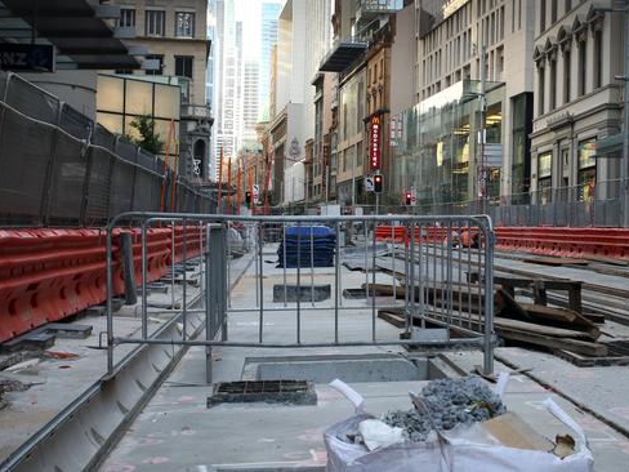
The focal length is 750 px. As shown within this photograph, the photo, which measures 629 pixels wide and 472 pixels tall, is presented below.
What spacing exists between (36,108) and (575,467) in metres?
6.48

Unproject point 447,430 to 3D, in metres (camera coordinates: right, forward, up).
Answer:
(0.57, 3.24, -0.83)

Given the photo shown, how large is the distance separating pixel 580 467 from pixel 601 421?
2188 millimetres

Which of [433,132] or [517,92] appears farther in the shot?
[433,132]

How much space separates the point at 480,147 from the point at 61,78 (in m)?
31.9

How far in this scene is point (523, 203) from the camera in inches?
1442

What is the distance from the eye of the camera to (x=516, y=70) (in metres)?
53.3

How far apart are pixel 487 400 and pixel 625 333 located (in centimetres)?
610

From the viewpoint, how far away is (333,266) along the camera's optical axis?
851 cm

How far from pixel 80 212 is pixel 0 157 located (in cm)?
303

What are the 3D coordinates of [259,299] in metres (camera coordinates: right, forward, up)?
(-0.54, 7.49, -0.63)

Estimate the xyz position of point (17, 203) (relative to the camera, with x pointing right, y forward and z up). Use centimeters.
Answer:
(-292, 738, 32)

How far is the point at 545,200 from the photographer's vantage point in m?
33.0

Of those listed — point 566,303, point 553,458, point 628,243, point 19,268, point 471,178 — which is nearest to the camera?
point 553,458

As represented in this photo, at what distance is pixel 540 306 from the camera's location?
28.5 ft

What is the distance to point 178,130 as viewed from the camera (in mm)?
49845

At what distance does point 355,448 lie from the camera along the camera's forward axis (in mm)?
3239

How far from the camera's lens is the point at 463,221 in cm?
698

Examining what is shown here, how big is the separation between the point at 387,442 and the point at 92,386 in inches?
106

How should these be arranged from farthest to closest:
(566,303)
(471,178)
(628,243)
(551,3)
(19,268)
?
(471,178) → (551,3) → (628,243) → (566,303) → (19,268)

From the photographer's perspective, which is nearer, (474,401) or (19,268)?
(474,401)

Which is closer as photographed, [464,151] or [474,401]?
[474,401]

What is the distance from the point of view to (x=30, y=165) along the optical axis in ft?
25.1
